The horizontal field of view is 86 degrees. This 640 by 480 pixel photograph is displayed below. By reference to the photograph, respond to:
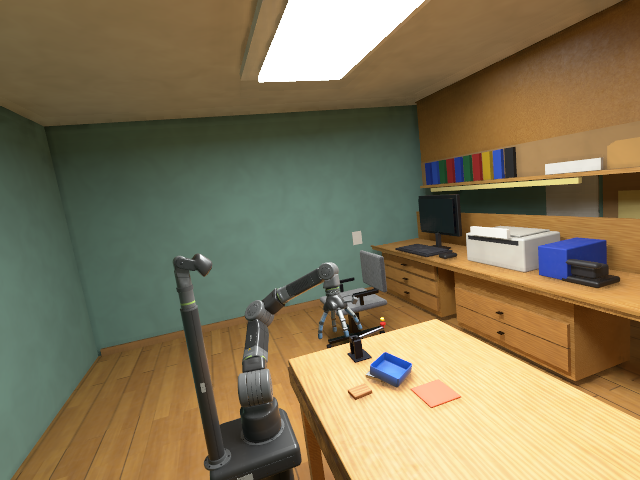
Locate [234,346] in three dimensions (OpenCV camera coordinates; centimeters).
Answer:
(-101.4, 126.3, 407.5)

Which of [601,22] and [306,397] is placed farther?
[601,22]

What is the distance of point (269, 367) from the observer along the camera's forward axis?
11.376 feet

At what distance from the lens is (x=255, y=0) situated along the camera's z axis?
195.6 cm

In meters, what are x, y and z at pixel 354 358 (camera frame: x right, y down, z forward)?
(0.185, 0.635, 1.842)

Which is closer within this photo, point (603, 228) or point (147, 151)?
point (603, 228)

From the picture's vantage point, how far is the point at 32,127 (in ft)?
11.875

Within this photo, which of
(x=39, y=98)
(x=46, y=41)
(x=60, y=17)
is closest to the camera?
(x=60, y=17)

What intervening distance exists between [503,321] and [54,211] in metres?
4.743

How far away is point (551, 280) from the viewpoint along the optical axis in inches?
106.81

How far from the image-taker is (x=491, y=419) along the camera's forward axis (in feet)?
4.201

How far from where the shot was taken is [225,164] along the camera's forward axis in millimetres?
4555

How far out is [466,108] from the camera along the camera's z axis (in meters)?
4.217

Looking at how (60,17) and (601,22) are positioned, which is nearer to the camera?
(60,17)

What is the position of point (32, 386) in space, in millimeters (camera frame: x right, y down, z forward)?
(-2359, 1202, 2820)

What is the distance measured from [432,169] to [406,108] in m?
1.111

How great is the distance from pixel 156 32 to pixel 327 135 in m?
3.016

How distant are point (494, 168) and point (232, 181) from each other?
3232 millimetres

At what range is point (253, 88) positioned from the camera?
3.521m

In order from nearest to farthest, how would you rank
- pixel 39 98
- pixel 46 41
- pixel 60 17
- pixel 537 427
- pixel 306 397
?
1. pixel 537 427
2. pixel 306 397
3. pixel 60 17
4. pixel 46 41
5. pixel 39 98

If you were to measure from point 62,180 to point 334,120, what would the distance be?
3507mm

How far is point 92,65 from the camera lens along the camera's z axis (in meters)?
2.515

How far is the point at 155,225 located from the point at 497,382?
13.550 feet
